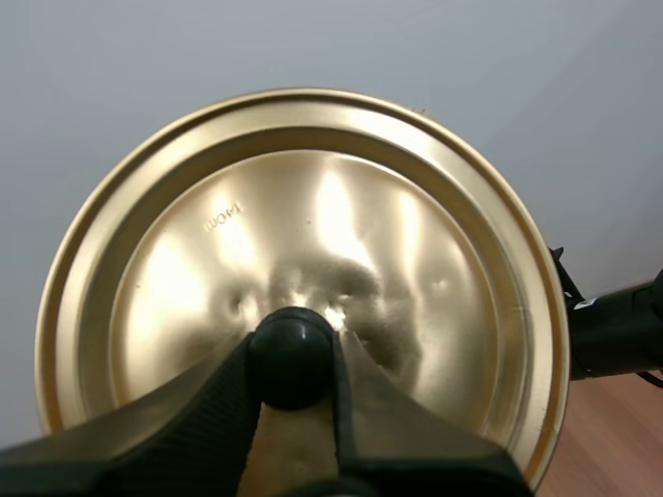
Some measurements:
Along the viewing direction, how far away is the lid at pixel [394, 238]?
Roughly 14.5 cm.
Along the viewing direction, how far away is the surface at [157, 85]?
Roughly 32.9 cm.
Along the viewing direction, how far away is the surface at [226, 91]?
Roughly 34.7 cm.
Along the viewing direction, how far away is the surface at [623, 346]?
Roughly 26.8 cm.
